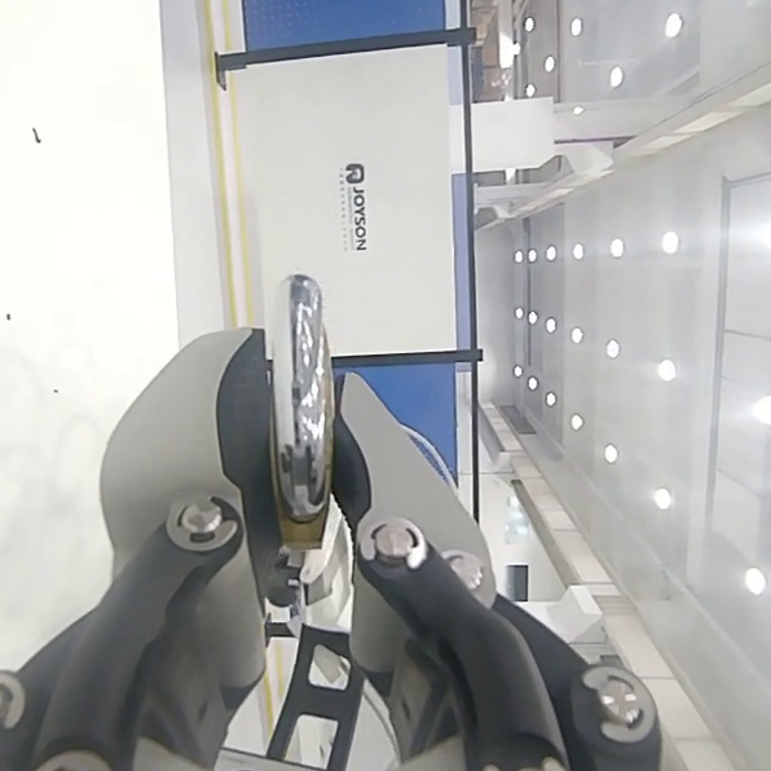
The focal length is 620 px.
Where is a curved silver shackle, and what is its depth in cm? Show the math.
Pixel: (304, 396)
Opposite edges: (297, 274), (307, 526)
Size in pixels = √((307 − 297)² + (526 − 274)²) = 252 px
Actual size ≈ 4.5 cm
Distance from the camera = focal length × actual size ÷ size in pixels = 620 × 4.5 ÷ 252 = 11.1 cm
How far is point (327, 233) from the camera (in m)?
2.930
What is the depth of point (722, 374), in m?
4.860
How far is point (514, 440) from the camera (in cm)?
718.2
